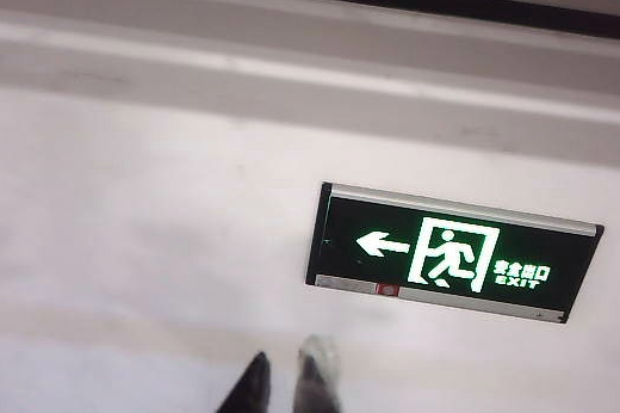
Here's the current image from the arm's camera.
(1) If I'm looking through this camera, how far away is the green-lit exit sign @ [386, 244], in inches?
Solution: 29.7in
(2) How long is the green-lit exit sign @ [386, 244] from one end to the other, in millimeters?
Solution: 384mm
